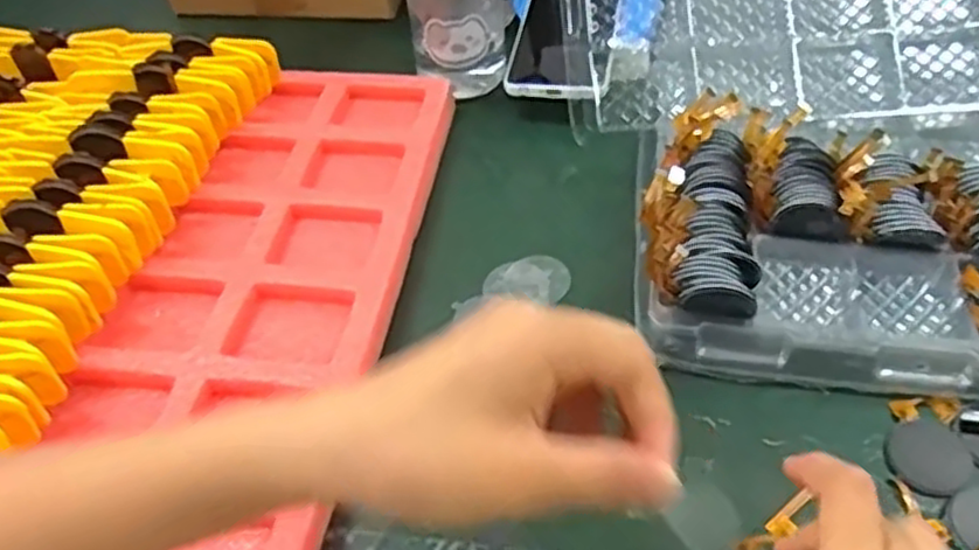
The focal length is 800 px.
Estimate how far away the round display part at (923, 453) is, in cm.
41.0
